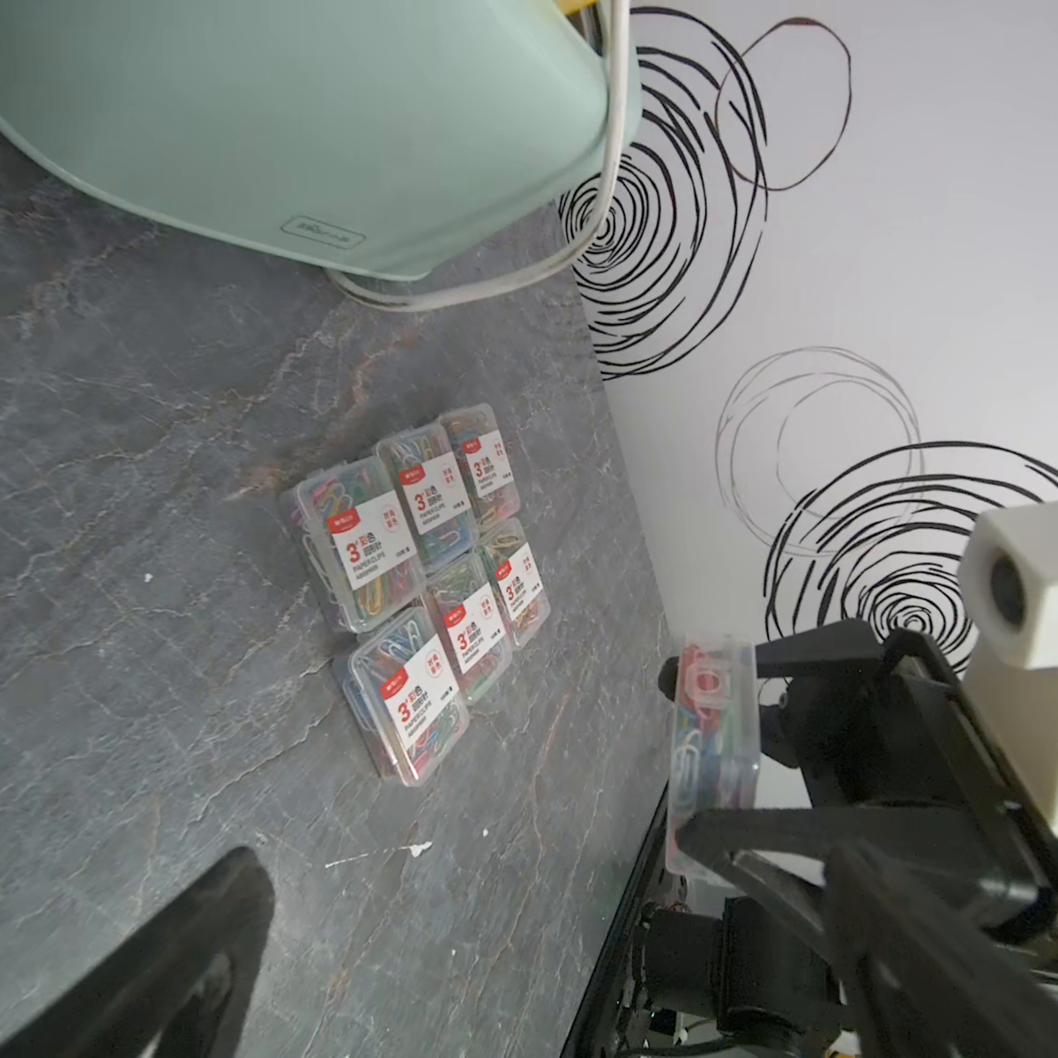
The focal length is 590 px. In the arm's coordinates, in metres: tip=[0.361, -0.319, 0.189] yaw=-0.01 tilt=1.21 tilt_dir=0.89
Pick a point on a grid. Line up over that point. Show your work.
Grid: pixel (428, 577)
Going straight down, the gripper lands at: (55, 823)
Error right in the picture ≈ 0.135 m
Error up in the picture ≈ 0.104 m
Picture right, in the arm's axes = (cos(yaw), sin(yaw)) = (cos(-0.01), sin(-0.01)) = (1.000, -0.010)
Picture up, in the arm's axes = (-sin(yaw), cos(yaw)) = (0.010, 1.000)
Move = error right × picture right + error up × picture up = 0.135 × (1.000, -0.010) + 0.104 × (0.010, 1.000) = (0.136, 0.103) m
New position = tip + move = (0.361, -0.319) + (0.136, 0.103) = (0.497, -0.216) m
Distance to move = √(0.136² + 0.103²) = 0.171 m
Lined up before moving (within 0.02 m)? 0.171 ≥ 0.02, so no
